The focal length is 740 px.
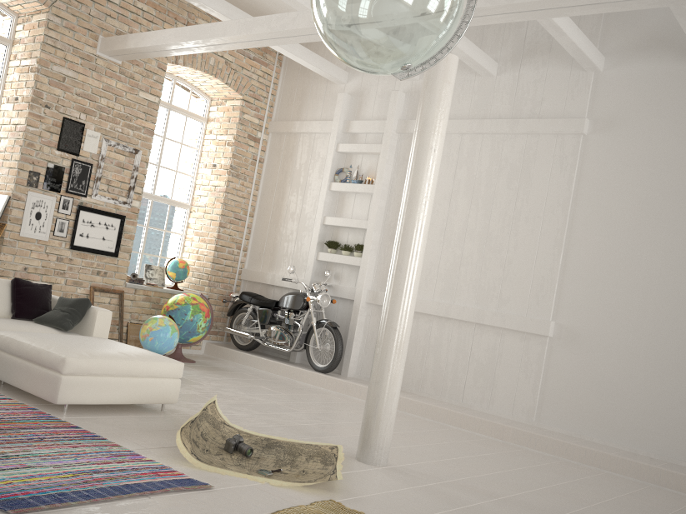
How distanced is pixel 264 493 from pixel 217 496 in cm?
33

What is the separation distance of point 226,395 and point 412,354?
2755mm

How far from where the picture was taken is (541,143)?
8.67m

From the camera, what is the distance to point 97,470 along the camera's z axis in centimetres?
394

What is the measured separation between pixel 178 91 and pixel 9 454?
7.45 m

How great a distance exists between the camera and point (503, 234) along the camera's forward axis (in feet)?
28.8

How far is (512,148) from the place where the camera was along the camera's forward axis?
8865 millimetres

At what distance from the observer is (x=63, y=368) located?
5.03 metres

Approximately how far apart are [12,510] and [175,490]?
37.4 inches

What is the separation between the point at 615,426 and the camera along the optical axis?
25.6ft

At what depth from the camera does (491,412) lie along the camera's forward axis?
27.9 ft

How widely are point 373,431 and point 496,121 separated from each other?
15.6 feet

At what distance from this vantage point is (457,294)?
8983mm

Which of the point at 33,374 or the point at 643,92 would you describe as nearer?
the point at 33,374

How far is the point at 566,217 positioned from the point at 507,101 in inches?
63.6

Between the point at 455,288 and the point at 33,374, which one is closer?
the point at 33,374

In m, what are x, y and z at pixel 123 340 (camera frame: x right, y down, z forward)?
(-2.81, 1.07, 9.33)

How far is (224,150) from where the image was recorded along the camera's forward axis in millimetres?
10606

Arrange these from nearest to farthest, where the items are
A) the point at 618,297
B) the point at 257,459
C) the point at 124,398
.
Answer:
the point at 257,459
the point at 124,398
the point at 618,297

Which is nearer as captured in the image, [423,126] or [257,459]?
[257,459]

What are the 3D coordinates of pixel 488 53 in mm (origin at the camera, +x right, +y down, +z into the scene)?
(1744, -2466, 9221)

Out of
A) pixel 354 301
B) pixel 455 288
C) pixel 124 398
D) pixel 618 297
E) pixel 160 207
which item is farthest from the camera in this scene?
pixel 160 207

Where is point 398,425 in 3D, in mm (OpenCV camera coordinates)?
(556, 1699, 7581)
